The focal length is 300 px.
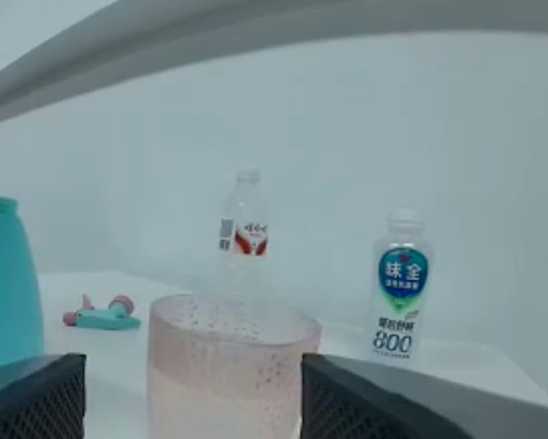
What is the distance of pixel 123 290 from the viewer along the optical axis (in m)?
0.507

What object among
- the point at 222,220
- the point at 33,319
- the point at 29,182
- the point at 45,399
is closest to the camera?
the point at 45,399

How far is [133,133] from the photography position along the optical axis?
775 millimetres

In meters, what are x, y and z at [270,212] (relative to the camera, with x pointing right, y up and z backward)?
(-0.005, 0.014, -0.629)

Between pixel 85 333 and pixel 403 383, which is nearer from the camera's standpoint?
pixel 403 383

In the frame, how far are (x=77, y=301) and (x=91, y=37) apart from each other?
87.4cm

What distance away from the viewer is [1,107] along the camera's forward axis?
1.132 meters

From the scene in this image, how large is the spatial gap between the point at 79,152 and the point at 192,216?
526 mm

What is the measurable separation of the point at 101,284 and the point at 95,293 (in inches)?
2.69

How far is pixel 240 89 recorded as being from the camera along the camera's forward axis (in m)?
0.678

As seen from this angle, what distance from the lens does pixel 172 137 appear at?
0.729 meters

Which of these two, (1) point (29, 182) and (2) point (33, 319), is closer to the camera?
(2) point (33, 319)

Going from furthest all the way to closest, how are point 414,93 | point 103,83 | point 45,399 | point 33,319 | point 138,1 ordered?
point 103,83 → point 138,1 → point 414,93 → point 33,319 → point 45,399

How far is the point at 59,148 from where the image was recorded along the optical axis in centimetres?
89.9

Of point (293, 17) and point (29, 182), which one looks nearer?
point (293, 17)

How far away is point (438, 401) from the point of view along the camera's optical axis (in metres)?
0.064

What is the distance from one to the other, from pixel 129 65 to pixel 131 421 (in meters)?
0.962

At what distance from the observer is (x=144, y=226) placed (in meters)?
0.735

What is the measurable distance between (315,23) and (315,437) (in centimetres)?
74.8

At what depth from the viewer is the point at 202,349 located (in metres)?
0.103

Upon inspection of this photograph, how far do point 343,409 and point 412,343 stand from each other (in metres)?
0.278

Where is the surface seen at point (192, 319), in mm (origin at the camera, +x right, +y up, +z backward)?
(-40, -52, -148)

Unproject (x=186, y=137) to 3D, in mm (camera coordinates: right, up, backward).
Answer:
(-211, 205, -715)
